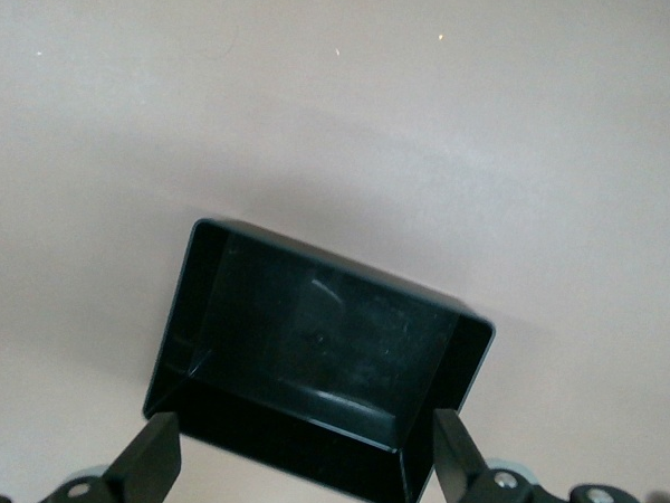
[request] Between point (x=35, y=480) and point (x=115, y=55), what's closest to the camera?
[reply] Point (x=115, y=55).
[request] Point (x=13, y=459) is how far from the camera?
[reply] Roughly 24.5 inches.
[request] What depth does the camera see point (x=609, y=293) at?
[reply] Roughly 19.9 inches.
[request] what depth is point (x=400, y=465) at
[reply] Roughly 20.9 inches.
